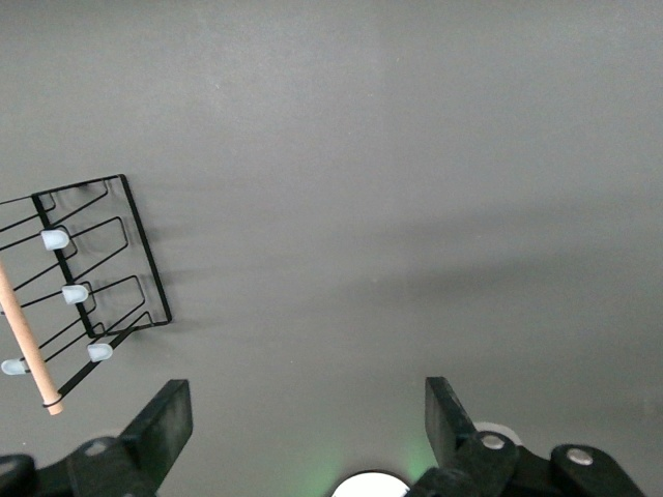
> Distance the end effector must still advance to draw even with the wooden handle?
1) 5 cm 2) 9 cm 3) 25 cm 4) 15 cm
3
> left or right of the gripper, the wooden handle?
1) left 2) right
1
